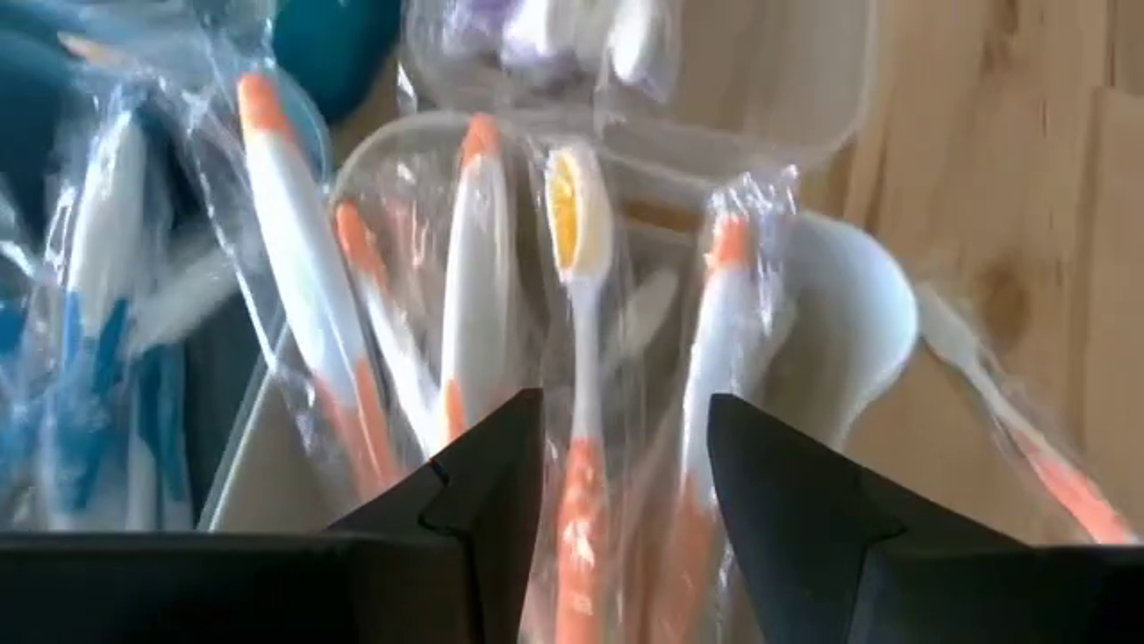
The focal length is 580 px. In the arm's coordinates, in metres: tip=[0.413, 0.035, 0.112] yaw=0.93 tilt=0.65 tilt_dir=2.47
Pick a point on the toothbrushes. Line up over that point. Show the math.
Toothbrushes: pixel (587, 362)
Spot straight below the gripper: (619, 439)
Error right in the image ≈ -0.008 m
Error up in the image ≈ 0.015 m
Image right, in the arm's axes = (cos(yaw), sin(yaw)) = (cos(0.93), sin(0.93)) = (0.598, 0.802)
Image up, in the arm's axes = (-sin(yaw), cos(yaw)) = (-0.802, 0.598)
Move = error right * image right + error up * image up = -0.008 * (0.598, 0.802) + 0.015 * (-0.802, 0.598) = (-0.017, 0.003) m
Goal = tip + move = (0.413, 0.035) + (-0.017, 0.003) = (0.396, 0.038) m
Length of the move = sqrt((-0.017)^2 + 0.003^2) = 0.017 m
Lined up before moving (within 0.02 m)? 0.017 < 0.02, so yes
